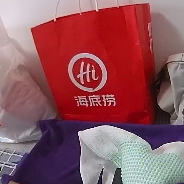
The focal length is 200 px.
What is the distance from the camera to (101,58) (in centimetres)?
37.7

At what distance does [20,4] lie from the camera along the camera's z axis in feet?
1.706

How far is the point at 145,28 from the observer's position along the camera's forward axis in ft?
1.216

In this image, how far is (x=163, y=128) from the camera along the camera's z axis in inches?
14.95

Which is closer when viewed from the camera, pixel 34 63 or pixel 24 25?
pixel 24 25

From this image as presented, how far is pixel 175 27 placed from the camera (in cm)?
41.3

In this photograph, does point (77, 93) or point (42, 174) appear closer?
point (42, 174)

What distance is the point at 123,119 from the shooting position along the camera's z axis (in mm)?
424

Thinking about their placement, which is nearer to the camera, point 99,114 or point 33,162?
point 33,162

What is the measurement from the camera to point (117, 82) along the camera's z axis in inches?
15.30

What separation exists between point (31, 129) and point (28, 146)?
51 mm

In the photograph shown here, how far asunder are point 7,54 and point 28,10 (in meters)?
0.172

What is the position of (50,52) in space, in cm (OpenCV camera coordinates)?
(-9.2, -8.5, 41.7)

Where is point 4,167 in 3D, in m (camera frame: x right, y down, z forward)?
(-0.231, 0.174, 0.445)

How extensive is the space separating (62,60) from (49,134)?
178 millimetres

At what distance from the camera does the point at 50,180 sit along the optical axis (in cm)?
36.4

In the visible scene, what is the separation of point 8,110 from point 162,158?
1.355 ft
